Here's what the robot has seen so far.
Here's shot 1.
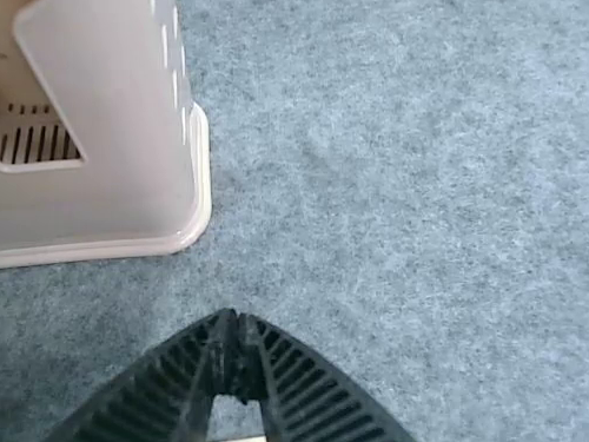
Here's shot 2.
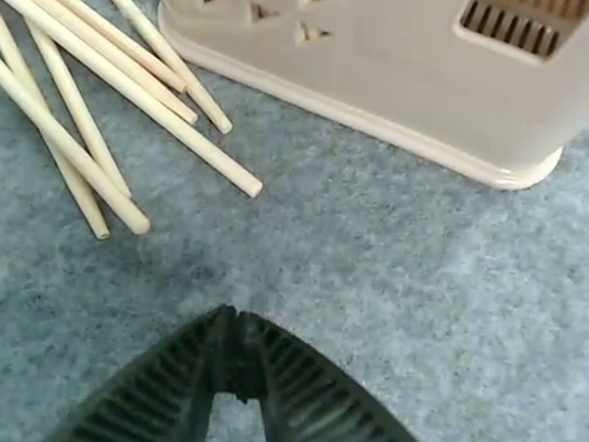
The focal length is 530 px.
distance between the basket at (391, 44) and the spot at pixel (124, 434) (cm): 10.9
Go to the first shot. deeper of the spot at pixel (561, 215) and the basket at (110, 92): spot at pixel (561, 215)
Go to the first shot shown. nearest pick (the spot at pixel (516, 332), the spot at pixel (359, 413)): spot at pixel (359, 413)
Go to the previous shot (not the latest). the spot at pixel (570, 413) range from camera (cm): 16.7
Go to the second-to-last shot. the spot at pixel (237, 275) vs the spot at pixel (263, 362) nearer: spot at pixel (263, 362)
